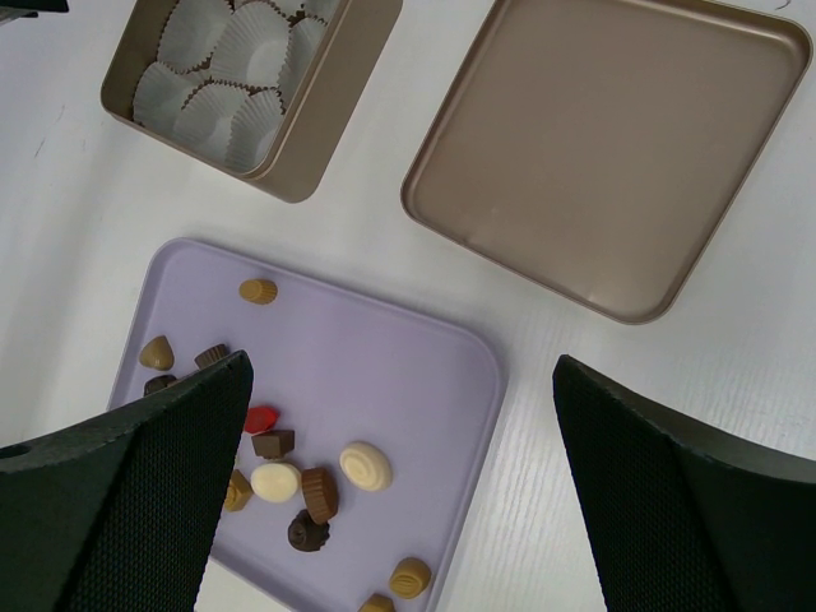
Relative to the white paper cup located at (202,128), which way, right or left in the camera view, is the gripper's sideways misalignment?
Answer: Right.
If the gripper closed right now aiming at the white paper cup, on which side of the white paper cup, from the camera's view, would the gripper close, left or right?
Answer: Right.
